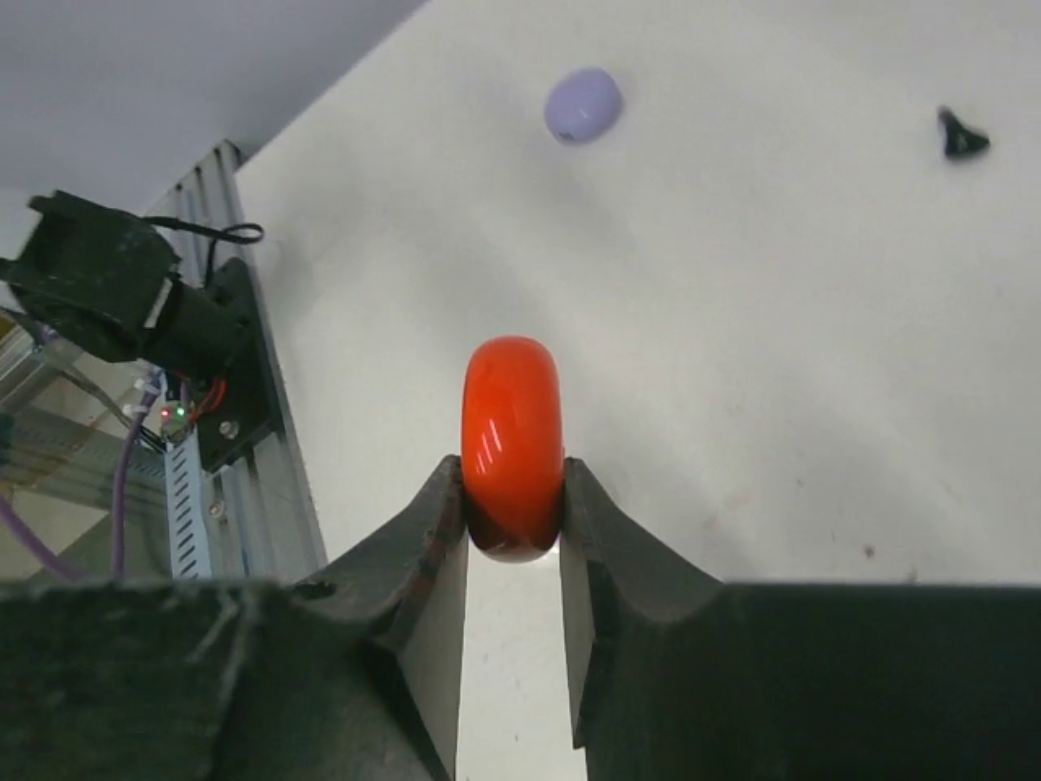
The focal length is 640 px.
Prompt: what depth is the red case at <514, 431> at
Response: 122 mm.

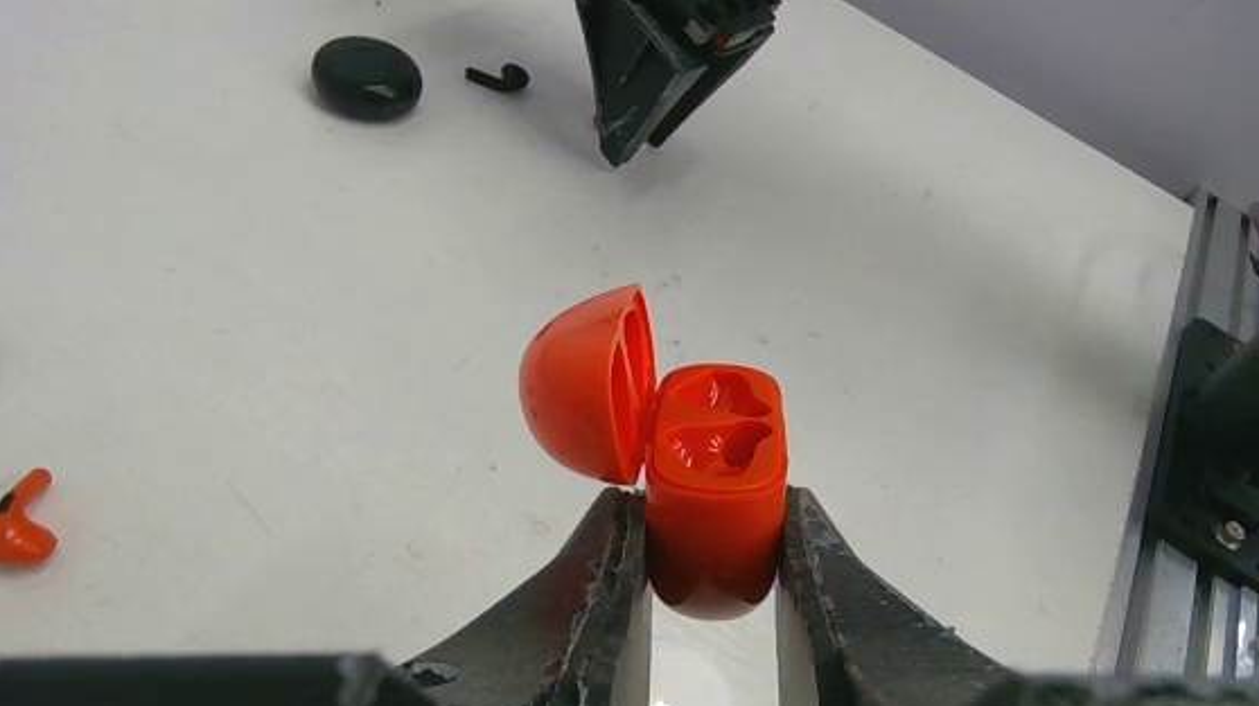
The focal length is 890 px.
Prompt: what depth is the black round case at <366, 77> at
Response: 405 mm.

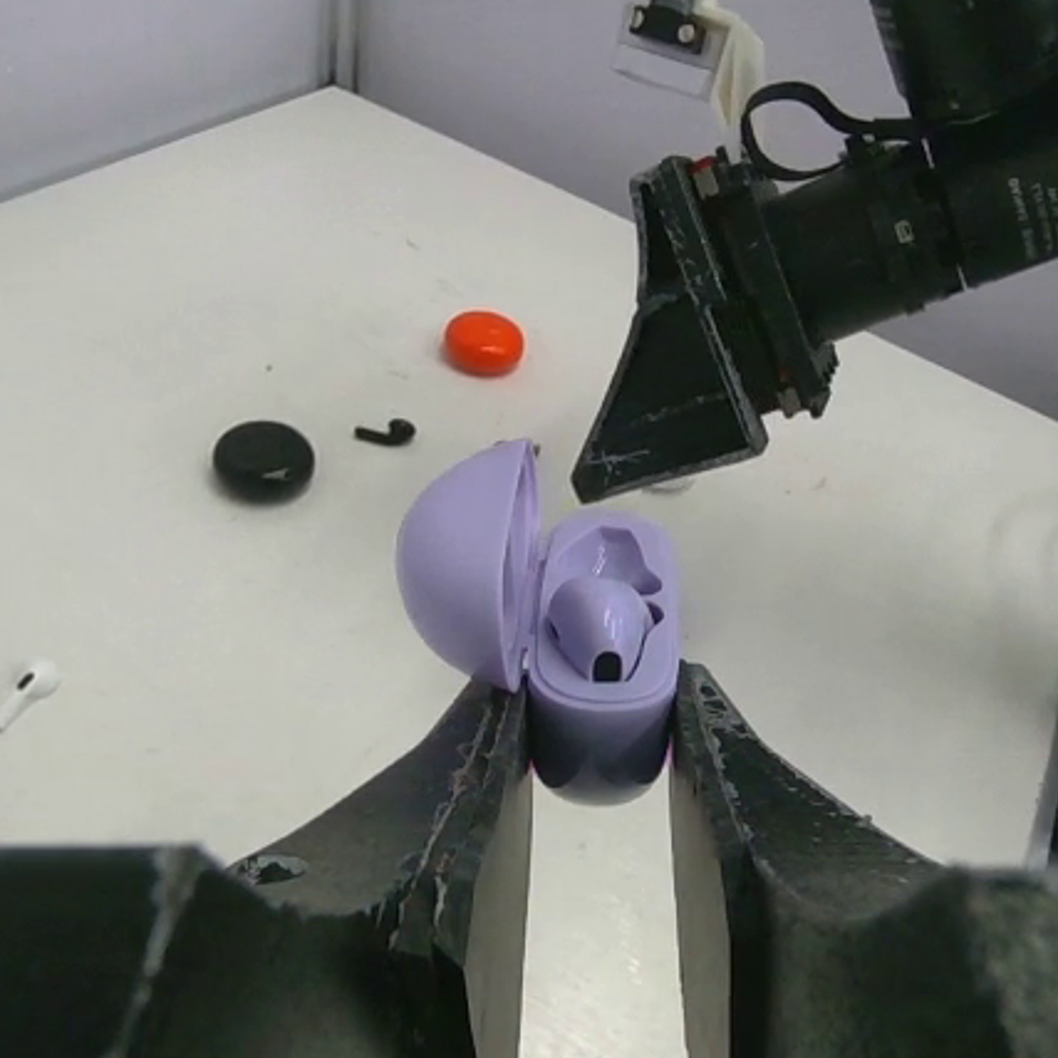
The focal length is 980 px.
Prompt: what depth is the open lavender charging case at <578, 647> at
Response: 127 mm.

